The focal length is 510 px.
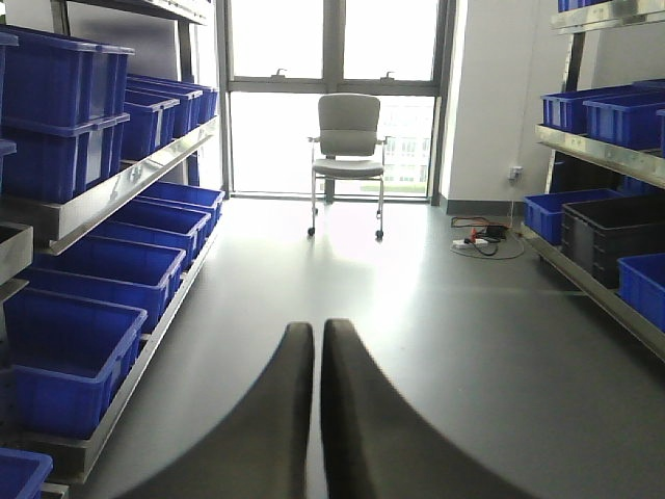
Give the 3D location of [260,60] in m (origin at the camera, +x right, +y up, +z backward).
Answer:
(-0.483, 1.285, -3.978)

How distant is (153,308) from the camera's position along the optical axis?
1606mm

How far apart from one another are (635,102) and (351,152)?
1.86 meters

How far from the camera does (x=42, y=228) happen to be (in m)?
1.00

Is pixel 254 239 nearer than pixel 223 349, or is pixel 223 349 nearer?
pixel 223 349

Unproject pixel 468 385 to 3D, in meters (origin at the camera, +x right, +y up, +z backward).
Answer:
(0.493, -0.537, -1.756)

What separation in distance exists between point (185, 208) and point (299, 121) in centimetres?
189.7

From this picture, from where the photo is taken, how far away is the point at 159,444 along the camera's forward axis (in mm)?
1462

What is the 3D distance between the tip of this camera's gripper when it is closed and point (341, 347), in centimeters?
1.8

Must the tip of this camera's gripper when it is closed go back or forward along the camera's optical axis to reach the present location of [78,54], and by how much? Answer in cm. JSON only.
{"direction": "forward", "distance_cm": 82.0}

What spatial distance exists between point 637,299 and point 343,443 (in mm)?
2136

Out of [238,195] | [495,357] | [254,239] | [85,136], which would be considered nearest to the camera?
[85,136]

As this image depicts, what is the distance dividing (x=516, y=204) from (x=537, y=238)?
3.884ft

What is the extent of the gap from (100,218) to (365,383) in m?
1.25

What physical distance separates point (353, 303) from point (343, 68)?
225.1cm

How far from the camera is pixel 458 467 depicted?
0.07 m

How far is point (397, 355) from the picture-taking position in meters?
1.95

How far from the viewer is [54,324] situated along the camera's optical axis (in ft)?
4.73

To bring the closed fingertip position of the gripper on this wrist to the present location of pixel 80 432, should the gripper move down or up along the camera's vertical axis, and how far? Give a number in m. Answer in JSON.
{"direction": "down", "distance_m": 0.431}

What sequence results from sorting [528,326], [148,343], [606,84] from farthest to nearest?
[606,84], [528,326], [148,343]

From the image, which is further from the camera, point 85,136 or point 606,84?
point 606,84

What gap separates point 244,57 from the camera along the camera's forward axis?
156.48 inches

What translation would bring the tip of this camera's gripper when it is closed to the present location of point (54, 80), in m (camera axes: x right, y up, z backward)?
(-0.479, 0.292, -0.802)

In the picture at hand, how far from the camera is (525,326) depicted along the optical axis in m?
2.18

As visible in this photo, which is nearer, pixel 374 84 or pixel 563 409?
pixel 563 409

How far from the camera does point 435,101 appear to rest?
3979 mm

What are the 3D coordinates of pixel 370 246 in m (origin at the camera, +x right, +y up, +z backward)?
(0.286, -0.119, -3.080)
